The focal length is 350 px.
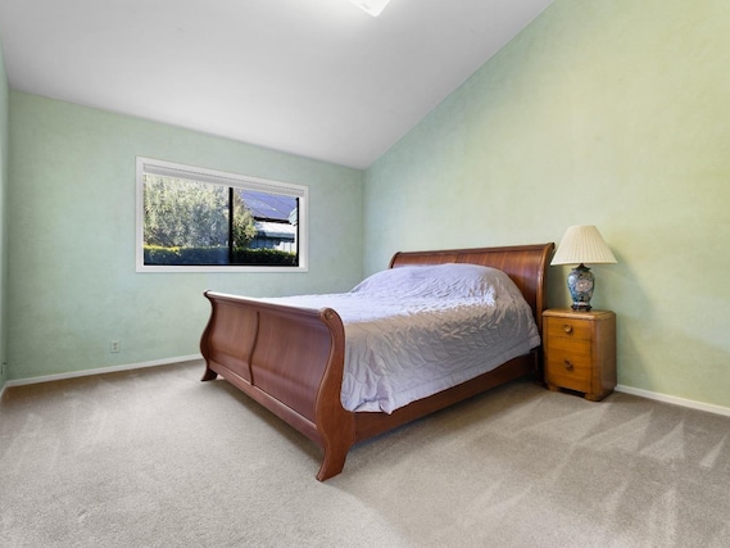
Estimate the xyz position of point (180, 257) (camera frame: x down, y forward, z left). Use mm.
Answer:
(-175, 3761, 1910)

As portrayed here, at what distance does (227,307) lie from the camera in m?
2.84

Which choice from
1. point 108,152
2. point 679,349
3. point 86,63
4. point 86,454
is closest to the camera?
point 86,454

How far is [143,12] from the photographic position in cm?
244

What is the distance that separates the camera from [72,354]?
3.13 meters

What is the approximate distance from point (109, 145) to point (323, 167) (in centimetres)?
223

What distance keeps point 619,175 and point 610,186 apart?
0.10 metres

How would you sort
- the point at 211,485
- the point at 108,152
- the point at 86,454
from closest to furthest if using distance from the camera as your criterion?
the point at 211,485, the point at 86,454, the point at 108,152

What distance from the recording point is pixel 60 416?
233 centimetres

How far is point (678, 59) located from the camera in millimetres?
2299

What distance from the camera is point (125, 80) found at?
9.63 feet

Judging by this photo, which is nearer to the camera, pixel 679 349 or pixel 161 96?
pixel 679 349

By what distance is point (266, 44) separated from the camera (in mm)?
2789

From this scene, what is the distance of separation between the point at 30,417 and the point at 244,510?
73.2 inches

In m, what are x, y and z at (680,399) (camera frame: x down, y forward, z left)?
(0.86, 2.31, -2.17)

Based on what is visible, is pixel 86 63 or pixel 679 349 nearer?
pixel 679 349

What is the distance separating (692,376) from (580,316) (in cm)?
80

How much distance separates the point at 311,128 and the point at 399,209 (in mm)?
1414

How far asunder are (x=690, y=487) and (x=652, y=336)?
1.34 metres

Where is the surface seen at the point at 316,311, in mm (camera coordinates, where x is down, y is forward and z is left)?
(166, 1582, 213)

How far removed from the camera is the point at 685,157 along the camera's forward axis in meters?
2.27

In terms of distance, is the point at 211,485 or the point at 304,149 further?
the point at 304,149

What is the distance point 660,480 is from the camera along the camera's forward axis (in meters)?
1.46
